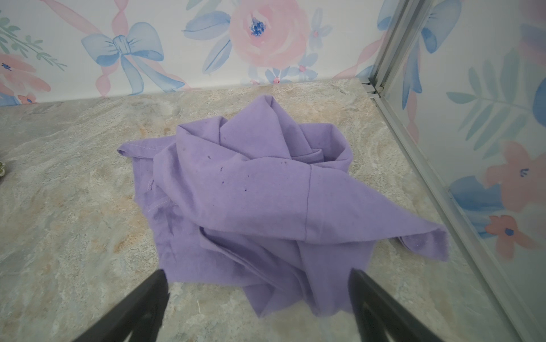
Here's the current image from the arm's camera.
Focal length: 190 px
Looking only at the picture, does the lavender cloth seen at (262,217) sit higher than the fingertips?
Yes.
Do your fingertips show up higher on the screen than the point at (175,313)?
Yes.
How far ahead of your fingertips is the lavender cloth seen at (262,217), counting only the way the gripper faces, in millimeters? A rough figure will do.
65 mm.
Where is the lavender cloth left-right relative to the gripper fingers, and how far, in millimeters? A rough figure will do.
5 mm to the right.
